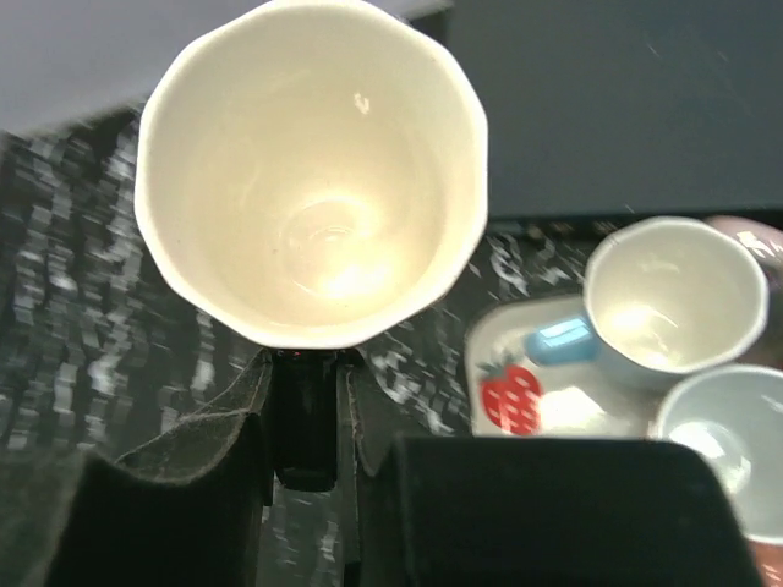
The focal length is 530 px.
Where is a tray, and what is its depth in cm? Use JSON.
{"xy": [560, 400], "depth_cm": 37.8}
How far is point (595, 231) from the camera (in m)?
0.39
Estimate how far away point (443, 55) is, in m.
0.12
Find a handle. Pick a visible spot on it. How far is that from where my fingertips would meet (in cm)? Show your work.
Where the fingertips would meet: pixel (308, 362), depth: about 14.9 cm
Handle: pixel (563, 343), depth: about 29.7 cm
Ahead = object depth - fingertip depth = 29.7 - 14.9 = 14.8 cm
Right of the fingertips: about 13.5 cm
Down from the fingertips: about 0.7 cm
Straight-line distance = sqrt(ahead^2 + right^2 + down^2) = sqrt(14.8^2 + 13.5^2 + 0.7^2) = 20.0 cm
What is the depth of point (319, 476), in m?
0.13
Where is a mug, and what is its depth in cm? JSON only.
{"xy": [672, 318], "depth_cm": 27.0}
